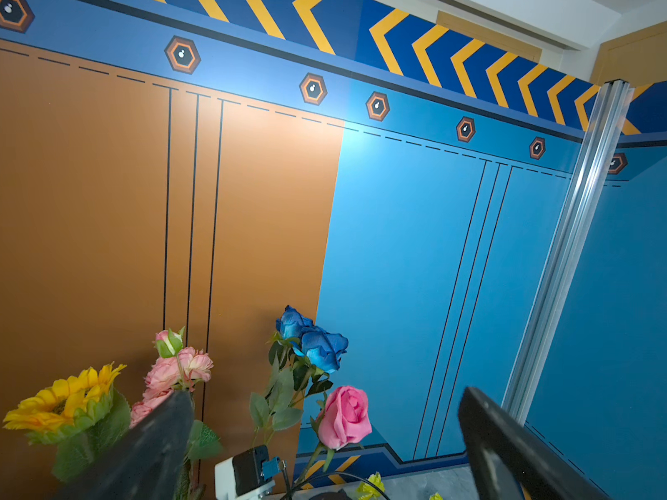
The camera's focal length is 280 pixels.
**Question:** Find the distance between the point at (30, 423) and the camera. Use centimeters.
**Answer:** 23.4 centimeters

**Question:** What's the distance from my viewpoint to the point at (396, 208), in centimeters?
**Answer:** 55.6 centimeters

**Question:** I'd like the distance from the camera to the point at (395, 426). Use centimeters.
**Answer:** 70.5 centimeters

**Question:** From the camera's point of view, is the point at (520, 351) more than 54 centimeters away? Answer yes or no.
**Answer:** yes

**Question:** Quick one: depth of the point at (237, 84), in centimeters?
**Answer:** 42.6 centimeters

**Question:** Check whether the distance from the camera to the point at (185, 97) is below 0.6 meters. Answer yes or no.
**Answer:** yes

